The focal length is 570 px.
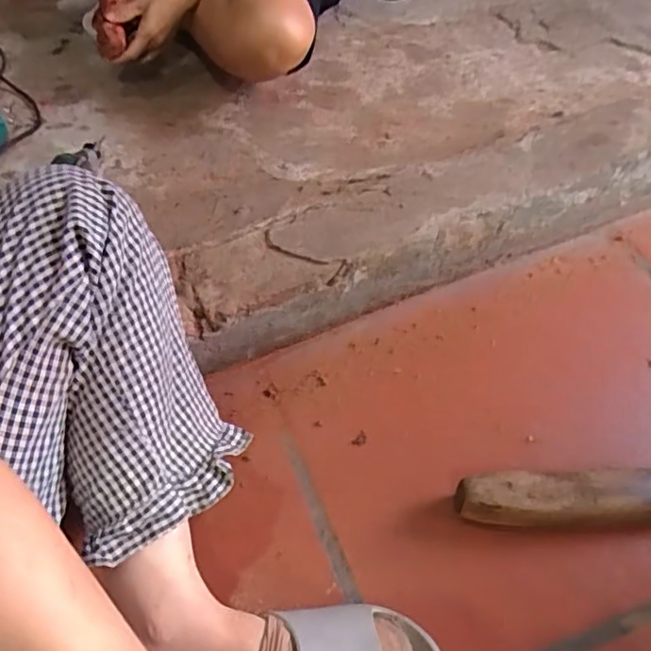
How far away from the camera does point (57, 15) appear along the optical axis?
1.026 meters

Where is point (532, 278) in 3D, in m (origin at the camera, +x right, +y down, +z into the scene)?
(0.269, -0.060, 0.773)

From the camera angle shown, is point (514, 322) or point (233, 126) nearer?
point (514, 322)

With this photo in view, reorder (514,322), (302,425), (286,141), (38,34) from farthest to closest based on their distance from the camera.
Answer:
(38,34), (286,141), (514,322), (302,425)

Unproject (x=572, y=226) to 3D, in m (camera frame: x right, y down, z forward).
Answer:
(0.332, -0.132, 0.808)

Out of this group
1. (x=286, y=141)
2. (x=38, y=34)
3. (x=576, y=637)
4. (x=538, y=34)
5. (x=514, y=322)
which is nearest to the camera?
(x=576, y=637)

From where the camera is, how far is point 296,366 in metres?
0.676

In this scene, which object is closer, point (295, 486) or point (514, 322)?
point (295, 486)

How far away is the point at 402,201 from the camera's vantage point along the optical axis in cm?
72.0

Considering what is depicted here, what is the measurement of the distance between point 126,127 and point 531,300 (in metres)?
0.642

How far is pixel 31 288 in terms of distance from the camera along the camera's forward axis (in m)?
0.383

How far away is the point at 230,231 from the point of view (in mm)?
686

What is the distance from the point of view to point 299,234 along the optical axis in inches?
26.06

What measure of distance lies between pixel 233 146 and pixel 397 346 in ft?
1.291

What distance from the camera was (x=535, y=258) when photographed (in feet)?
2.661

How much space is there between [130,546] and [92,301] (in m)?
0.185

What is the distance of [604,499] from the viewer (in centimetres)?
54.2

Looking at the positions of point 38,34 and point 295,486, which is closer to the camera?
point 295,486

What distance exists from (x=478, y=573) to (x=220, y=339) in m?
0.350

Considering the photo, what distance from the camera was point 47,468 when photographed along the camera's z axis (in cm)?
40.3

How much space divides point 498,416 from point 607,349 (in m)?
0.175

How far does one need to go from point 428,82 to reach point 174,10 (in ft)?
1.380

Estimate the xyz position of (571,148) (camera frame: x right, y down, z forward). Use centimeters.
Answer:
(32.2, -23.1, 79.3)
